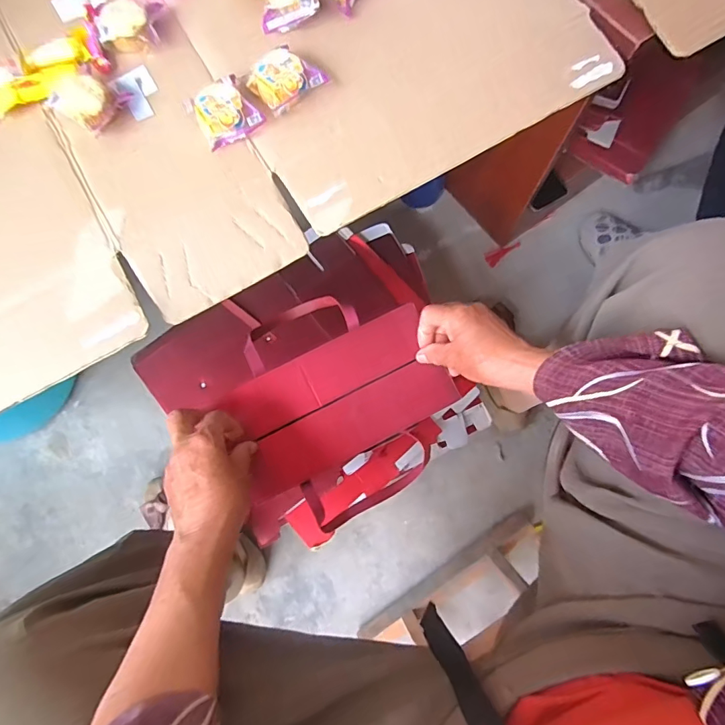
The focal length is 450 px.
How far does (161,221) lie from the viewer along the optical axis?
14.70 inches

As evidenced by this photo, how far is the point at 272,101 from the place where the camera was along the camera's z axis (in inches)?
14.90

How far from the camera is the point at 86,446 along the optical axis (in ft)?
2.635

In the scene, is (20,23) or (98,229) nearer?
(98,229)

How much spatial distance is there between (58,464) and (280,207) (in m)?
0.700

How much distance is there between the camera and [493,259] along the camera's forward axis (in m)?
0.867

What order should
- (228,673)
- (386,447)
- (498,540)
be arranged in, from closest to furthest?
(228,673) → (386,447) → (498,540)

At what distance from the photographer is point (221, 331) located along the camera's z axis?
2.264ft

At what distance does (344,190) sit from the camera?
38.3cm

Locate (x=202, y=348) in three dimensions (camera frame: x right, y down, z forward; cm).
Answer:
(-24.2, -2.1, 68.6)

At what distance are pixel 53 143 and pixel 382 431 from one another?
0.398m

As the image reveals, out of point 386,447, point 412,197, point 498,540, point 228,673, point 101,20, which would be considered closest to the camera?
point 228,673

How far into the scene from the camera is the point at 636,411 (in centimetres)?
31.8

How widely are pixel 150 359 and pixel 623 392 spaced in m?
0.616

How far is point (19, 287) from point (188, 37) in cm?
27.1

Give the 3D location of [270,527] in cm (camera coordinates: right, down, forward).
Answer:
(-13.0, 23.4, 64.4)

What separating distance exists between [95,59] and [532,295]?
0.725 metres

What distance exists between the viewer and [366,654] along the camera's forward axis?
38.2 centimetres

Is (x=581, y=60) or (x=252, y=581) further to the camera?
(x=252, y=581)

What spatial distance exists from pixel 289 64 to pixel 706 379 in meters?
0.398

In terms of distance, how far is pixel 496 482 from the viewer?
0.781 meters

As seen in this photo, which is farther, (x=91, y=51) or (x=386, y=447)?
(x=386, y=447)

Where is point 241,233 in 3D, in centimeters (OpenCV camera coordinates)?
(-10.2, -10.8, 38.2)
